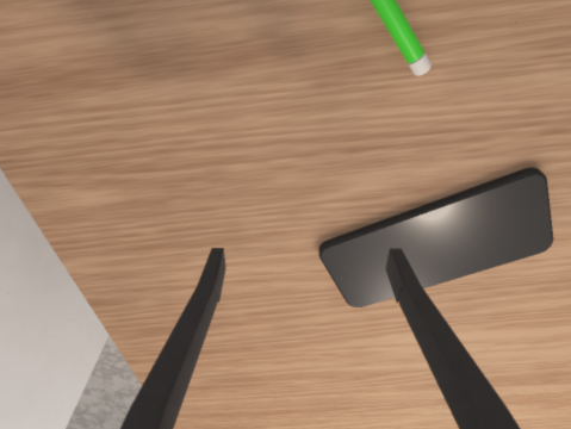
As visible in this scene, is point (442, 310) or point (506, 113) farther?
point (442, 310)

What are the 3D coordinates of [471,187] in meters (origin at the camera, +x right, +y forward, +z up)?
(0.127, 0.254, 0.018)

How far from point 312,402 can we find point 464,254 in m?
0.257

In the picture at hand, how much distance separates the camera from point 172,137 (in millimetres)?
234

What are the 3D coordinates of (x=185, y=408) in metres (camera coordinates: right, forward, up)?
(-0.117, 0.437, -0.226)

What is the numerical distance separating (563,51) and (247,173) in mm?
194

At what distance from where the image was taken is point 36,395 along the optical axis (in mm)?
538

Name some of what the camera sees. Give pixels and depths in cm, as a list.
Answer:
- pen (396, 24): 18.5 cm
- phone (445, 237): 26.9 cm

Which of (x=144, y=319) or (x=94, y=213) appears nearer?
(x=94, y=213)

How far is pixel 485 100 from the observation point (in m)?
0.218

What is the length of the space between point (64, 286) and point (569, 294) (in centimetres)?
67.8

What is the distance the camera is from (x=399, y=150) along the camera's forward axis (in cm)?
23.8

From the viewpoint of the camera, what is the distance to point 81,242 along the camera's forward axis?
0.943 feet

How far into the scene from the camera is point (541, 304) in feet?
1.060

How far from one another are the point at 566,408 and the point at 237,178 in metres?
0.465

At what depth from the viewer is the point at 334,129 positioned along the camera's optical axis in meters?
0.230

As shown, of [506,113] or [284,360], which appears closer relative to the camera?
[506,113]

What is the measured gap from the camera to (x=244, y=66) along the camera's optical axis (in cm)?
20.8
